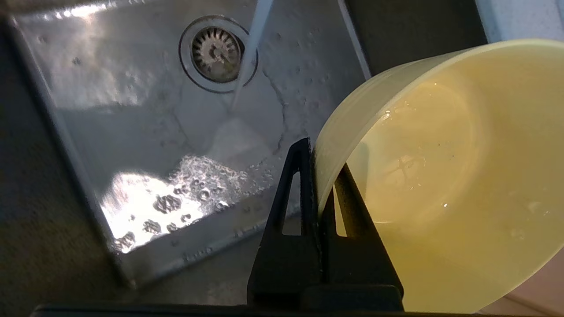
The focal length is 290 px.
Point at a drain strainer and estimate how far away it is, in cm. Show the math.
Pixel: (214, 36)
Edge pixels: (180, 44), (241, 59)
Size in pixels = √((241 − 180)² + (59 − 44)²) = 63 px
Physical size ≈ 8.8 cm
Depth = focal length × physical size / size in pixels = 290 × 8.8 / 63 = 40.5 cm
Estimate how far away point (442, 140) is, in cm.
15.6
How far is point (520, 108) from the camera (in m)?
0.128
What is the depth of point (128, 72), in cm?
38.3
